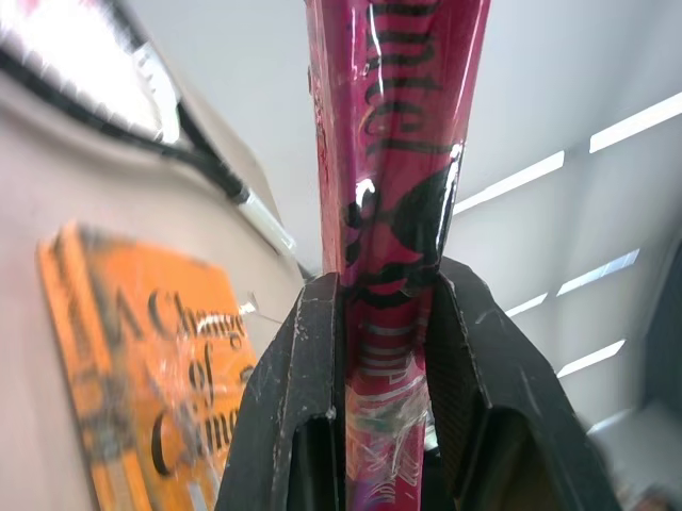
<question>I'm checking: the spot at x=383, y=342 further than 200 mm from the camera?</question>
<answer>no</answer>
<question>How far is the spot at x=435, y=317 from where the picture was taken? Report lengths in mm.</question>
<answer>Somewhere near 76 mm.</answer>
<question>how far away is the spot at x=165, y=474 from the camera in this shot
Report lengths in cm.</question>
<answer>It's about 18.8 cm away.</answer>
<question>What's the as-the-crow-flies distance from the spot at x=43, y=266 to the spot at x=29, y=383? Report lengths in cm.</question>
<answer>It's about 5.8 cm.</answer>
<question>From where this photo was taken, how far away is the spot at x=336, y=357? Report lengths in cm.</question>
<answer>6.6 cm.</answer>
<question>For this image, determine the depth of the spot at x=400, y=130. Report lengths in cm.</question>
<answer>Approximately 6.6 cm.</answer>
